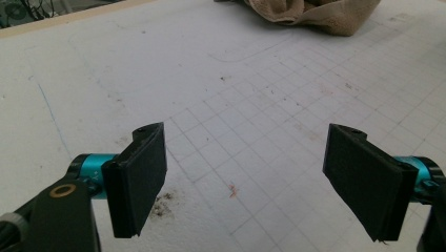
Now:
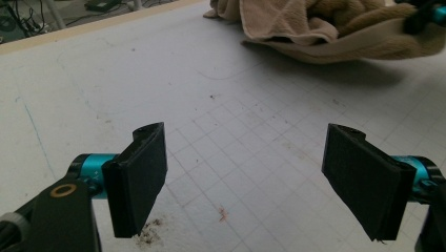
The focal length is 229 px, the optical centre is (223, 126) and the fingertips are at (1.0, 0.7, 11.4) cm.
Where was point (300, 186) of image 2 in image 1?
[311, 166]
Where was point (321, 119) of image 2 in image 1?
[333, 102]
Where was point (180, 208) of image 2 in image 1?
[190, 183]
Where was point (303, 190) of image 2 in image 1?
[314, 170]
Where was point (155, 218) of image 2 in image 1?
[166, 193]
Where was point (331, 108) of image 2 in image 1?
[344, 92]
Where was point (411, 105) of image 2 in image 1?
[427, 90]
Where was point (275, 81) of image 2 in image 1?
[286, 64]
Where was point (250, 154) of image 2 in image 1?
[261, 134]
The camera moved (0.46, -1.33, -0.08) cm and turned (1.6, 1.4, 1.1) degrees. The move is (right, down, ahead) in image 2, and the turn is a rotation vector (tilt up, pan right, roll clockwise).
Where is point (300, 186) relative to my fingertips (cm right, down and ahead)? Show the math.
Match in image 1: (311, 166)
Lens distortion: small
Without the rotation = (311, 166) rotated by (-1.6, -1.4, -1.1) degrees = (306, 171)
Shift in y = 171 − 186 = -15 px
Pixels from centre = 171 − 126 = 45 px
Depth = (focal length × move down − pixels from centre × move ahead) / shift = (229 × (-1.33) − 45 × (-0.08)) / (-15) = (-304.57 − (-3.6)) / (-15) = -300.97 / (-15) = 20.1 cm
Right of the camera = (x − centre x) × depth / focal length = (300 − 223) × 20.1 / 229 = 6.8 cm
Down from the camera = (y − centre y) × depth / focal length = (186 − 126) × 20.1 / 229 = 5.3 cm
Offset = (right, down, depth) − fingertips = (6.8, 5.3, 20.1) − (1.0, 0.7, 11.4) = (5.8, 4.6, 8.7) cm
Would the fingertips close on that exact spot? no
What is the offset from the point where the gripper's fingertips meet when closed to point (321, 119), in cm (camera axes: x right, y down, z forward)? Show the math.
Match in image 1: (333, 102)
Lens distortion: small
Without the rotation = (333, 102) rotated by (-1.6, -1.4, -1.1) degrees = (326, 107)
Shift in y = 107 − 119 = -12 px
Pixels from centre = 107 − 126 = -19 px
Depth = (focal length × move down − pixels from centre × move ahead) / shift = (229 × (-1.33) − (-19) × (-0.08)) / (-12) = (-304.57 − 1.52) / (-12) = -306.09 / (-12) = 25.5 cm
Right of the camera = (x − centre x) × depth / focal length = (321 − 223) × 25.5 / 229 = 10.9 cm
Down from the camera = (y − centre y) × depth / focal length = (119 − 126) × 25.5 / 229 = -0.8 cm
Offset = (right, down, depth) − fingertips = (10.9, -0.8, 25.5) − (1.0, 0.7, 11.4) = (9.9, -1.5, 14.1) cm
Would the fingertips close on that exact spot? no
